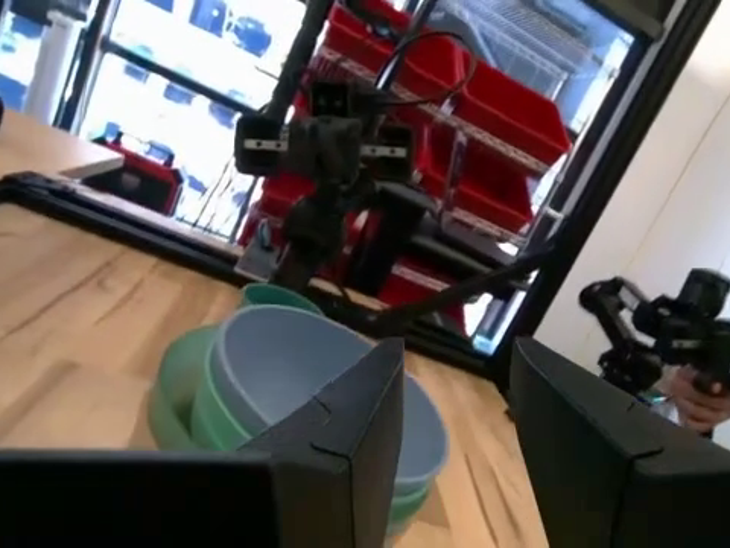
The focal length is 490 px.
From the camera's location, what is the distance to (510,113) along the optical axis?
9.242 ft

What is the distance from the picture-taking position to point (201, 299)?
629 millimetres

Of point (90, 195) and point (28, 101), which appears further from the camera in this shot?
point (28, 101)

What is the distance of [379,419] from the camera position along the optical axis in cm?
7.2

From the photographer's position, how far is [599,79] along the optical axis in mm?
3060

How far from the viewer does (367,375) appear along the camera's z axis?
84 millimetres

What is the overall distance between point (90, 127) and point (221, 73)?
915mm

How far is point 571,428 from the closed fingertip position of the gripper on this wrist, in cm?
3.9

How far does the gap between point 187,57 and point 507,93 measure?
1951 millimetres

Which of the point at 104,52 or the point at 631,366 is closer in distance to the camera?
the point at 631,366

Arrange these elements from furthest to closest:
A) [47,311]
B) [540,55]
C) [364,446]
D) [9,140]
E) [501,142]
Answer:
[540,55] > [501,142] > [9,140] > [47,311] > [364,446]

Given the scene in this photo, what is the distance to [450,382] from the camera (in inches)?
28.57

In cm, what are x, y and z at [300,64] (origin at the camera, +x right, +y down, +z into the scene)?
(-14.6, -48.3, 115.7)

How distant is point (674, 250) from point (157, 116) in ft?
11.23

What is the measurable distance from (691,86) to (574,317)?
5.304 feet

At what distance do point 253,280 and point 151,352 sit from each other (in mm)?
249

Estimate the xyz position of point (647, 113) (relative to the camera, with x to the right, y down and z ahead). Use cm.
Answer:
(43.6, -24.8, 72.2)

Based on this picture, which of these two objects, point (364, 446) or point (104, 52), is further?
point (104, 52)

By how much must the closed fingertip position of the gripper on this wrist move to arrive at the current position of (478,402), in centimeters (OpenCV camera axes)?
(14.6, 16.7, 59.5)

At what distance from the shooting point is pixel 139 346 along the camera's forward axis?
0.48m

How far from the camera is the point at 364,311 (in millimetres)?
783

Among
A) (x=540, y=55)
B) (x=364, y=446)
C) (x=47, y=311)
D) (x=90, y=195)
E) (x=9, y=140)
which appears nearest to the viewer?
(x=364, y=446)

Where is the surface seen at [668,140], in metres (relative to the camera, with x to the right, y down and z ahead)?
(1.921, -0.844, 2.946)

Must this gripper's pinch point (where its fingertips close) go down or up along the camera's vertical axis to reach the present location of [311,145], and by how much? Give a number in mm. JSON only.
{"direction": "up", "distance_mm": 141}

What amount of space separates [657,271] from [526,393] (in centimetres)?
354.8

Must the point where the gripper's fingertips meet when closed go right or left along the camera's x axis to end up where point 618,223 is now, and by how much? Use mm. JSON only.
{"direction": "right", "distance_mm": 1646}

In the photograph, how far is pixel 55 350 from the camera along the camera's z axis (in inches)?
16.85
